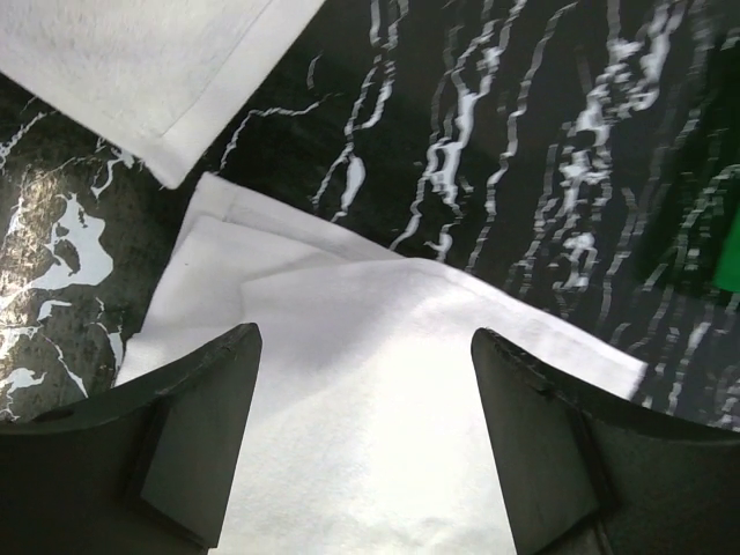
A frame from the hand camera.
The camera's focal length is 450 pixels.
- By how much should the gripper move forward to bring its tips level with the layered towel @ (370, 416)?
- I'd say 30 mm.
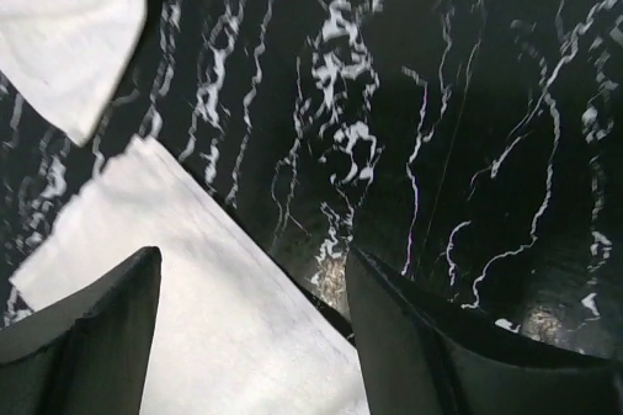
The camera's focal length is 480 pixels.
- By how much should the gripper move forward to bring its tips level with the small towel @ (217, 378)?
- I'd say 44 mm.
